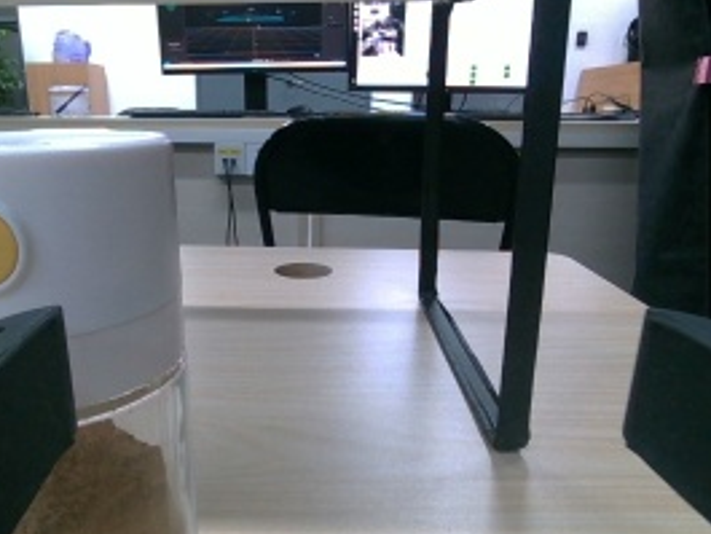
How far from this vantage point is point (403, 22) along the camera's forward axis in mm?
1768

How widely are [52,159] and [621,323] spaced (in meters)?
0.388

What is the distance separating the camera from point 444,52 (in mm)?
393

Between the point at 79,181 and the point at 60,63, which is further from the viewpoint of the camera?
the point at 60,63

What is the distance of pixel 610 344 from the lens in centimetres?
36.4

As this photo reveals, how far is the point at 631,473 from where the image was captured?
234 millimetres

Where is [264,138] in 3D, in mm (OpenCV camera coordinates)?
(-246, -341, 1542)

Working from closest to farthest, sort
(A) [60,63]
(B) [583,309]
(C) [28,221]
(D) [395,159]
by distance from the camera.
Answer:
(C) [28,221]
(B) [583,309]
(D) [395,159]
(A) [60,63]

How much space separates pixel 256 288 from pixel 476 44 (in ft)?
5.108

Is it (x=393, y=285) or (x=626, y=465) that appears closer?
(x=626, y=465)

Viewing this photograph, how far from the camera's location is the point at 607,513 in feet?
0.687

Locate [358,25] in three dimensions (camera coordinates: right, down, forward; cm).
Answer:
(0.2, -71.9, 177.0)

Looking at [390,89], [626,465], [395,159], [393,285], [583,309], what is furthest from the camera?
[390,89]

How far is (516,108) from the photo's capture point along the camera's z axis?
1.938 metres

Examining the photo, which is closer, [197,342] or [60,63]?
[197,342]

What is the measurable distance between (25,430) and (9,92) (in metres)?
4.999

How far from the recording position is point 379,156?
926 mm

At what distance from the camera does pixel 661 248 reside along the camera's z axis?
1319mm

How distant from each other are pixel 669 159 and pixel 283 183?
83.8cm

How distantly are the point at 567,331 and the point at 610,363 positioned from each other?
0.161ft

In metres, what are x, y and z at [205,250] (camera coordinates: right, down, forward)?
(-0.148, -0.016, 0.558)

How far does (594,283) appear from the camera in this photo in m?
0.492

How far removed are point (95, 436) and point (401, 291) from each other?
1.175 feet
